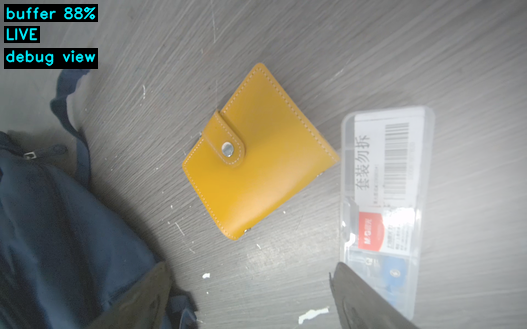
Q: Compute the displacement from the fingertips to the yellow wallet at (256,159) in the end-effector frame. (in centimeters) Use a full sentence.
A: The move that takes the tool tip to the yellow wallet at (256,159), in its own frame, is 0.3 cm right, 3.3 cm up and 5.5 cm forward.
